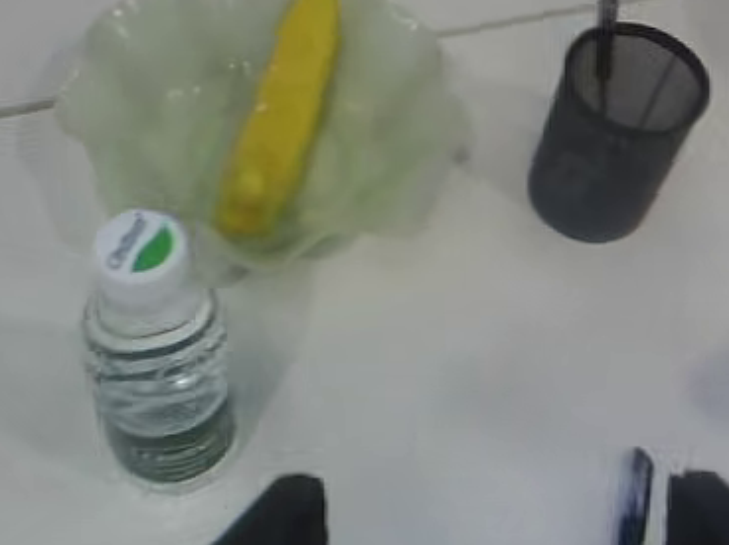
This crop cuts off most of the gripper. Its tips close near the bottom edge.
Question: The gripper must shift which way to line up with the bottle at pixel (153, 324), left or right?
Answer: Left

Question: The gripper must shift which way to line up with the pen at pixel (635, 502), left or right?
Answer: Right

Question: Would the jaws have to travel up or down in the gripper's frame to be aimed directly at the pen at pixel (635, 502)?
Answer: Down

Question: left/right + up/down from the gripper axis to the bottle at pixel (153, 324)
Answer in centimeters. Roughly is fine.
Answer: Left by 12 cm / down by 7 cm

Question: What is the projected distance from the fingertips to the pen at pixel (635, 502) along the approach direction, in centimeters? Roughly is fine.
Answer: Approx. 32 cm

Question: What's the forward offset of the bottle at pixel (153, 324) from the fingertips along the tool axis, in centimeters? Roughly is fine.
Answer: Approx. 23 cm

